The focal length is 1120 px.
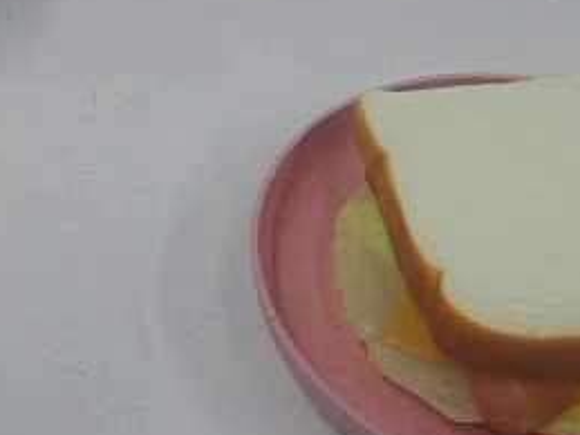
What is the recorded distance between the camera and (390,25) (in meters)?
0.573

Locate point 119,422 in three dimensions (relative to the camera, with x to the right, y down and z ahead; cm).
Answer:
(-6.2, 7.5, 40.5)

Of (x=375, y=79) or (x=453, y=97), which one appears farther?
(x=375, y=79)

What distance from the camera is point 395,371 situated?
0.410 m

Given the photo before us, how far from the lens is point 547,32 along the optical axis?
577 millimetres

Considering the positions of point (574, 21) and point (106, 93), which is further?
point (574, 21)

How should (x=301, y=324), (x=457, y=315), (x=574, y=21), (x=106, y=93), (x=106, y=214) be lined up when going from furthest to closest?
(x=574, y=21) → (x=106, y=93) → (x=106, y=214) → (x=301, y=324) → (x=457, y=315)

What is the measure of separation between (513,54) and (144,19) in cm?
18.5

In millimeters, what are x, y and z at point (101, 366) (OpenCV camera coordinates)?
(-71, 57, 421)

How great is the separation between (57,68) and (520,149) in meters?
0.227

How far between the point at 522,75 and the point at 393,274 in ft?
0.561

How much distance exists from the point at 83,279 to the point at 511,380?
17.3 centimetres

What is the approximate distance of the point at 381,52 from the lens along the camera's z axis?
558 mm

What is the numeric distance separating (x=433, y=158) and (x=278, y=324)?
8.8cm

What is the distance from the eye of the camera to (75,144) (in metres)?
0.500

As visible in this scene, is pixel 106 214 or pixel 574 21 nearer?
pixel 106 214

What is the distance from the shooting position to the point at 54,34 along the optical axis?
1.808 feet

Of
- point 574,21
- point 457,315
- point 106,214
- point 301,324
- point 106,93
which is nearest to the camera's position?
point 457,315

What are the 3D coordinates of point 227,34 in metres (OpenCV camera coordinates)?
(-0.031, -0.091, 0.561)

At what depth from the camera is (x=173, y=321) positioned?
43.7 centimetres

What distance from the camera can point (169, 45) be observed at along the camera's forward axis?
551 millimetres

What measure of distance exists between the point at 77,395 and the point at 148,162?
125 millimetres

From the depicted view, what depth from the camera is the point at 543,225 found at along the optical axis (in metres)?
0.411
